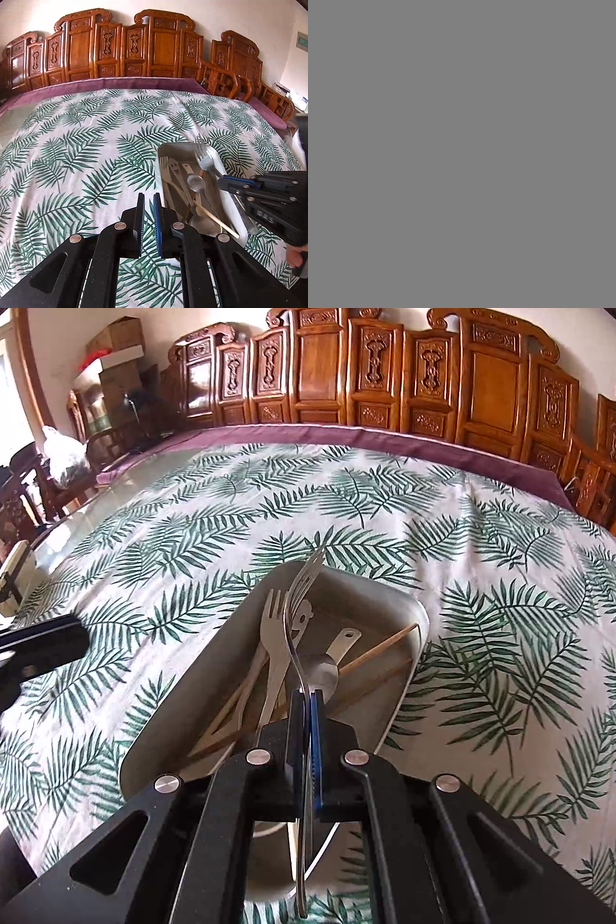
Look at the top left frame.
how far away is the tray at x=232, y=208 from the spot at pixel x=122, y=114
Best guess: 38.2 centimetres.
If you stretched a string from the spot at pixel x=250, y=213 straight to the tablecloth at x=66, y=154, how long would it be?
Just about 35.5 centimetres.
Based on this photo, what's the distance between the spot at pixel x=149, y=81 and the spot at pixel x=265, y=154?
About 90.9 centimetres.
